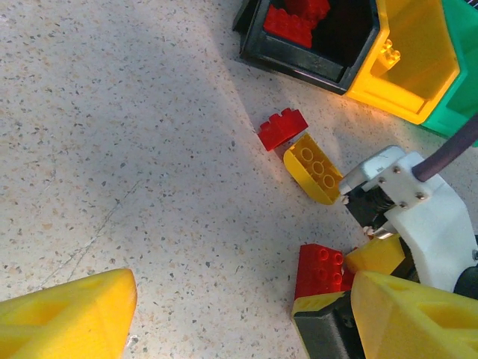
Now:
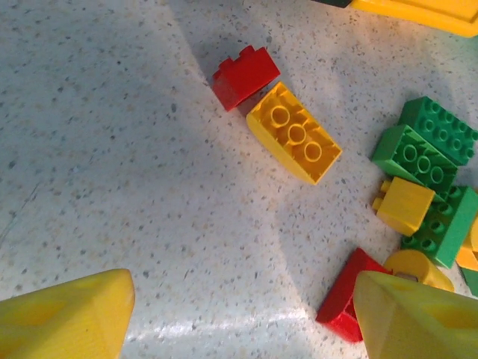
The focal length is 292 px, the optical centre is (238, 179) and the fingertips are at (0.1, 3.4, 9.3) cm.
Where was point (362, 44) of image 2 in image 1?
[350, 121]
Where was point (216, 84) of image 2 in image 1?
[264, 130]
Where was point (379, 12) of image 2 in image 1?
[362, 100]
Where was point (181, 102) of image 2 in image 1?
[237, 140]
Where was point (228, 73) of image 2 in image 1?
[274, 123]
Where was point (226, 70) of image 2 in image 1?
[273, 121]
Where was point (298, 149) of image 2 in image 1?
[319, 178]
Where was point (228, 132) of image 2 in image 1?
[268, 165]
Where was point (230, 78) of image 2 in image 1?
[275, 126]
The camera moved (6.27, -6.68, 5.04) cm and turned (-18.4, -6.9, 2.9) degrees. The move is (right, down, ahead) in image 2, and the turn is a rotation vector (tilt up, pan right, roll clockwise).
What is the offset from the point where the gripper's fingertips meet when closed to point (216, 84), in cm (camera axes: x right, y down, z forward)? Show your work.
Same point in image 1: (264, 130)
Lens distortion: small
Corrected for the turn = (264, 130) rotated by (18.4, 6.9, -2.9) degrees = (300, 20)
Shift in x = 300 − 216 = 84 px
Pixels from centre = 300 − 238 = 62 px
Depth = (focal length × move right − pixels from centre × move ahead) / shift = (292 × 6.27 − 62 × 5.04) / 84 = (1830.84 − 312.48) / 84 = 1518.36 / 84 = 18.1 cm
Right of the camera = (x − centre x) × depth / focal length = (216 − 238) × 18.1 / 292 = -1.4 cm
Down from the camera = (y − centre y) × depth / focal length = (84 − 179) × 18.1 / 292 = -5.9 cm
Offset = (right, down, depth) − fingertips = (-1.4, -5.9, 18.1) − (0.1, 3.4, 9.3) = (-1.5, -9.3, 8.8) cm
Would closing now pinch that exact spot? no
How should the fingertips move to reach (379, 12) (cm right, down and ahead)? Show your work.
Same point in image 1: (362, 100)
Lens distortion: small
Corrected for the turn = (362, 100) rotated by (18.4, 6.9, -2.9) degrees = (424, -34)
Shift in y = -34 − 12 = -46 px
Pixels from centre = -34 − 179 = -213 px
Depth = (focal length × move down − pixels from centre × move ahead) / shift = (292 × (-6.68) − (-213) × 5.04) / (-46) = (-1950.56 − (-1073.52)) / (-46) = -877.04 / (-46) = 19.1 cm
Right of the camera ≈ 9.4 cm
Down from the camera ≈ -11.1 cm
Offset = (right, down, depth) − fingertips = (9.4, -11.1, 19.1) − (0.1, 3.4, 9.3) = (9.3, -14.5, 9.8) cm
Would closing now pinch that exact spot? no
